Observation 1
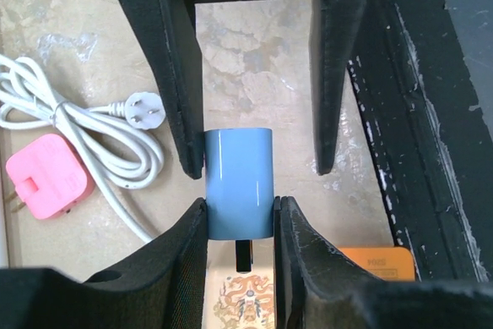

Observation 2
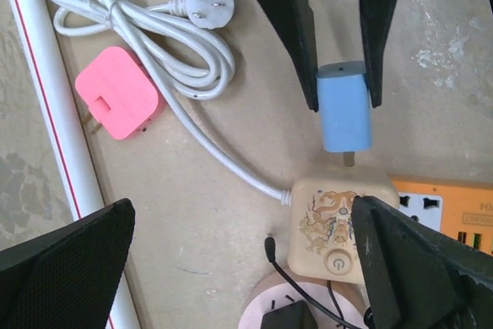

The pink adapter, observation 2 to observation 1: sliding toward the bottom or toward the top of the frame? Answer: toward the bottom
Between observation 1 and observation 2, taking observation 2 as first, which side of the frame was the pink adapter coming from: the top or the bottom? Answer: the top
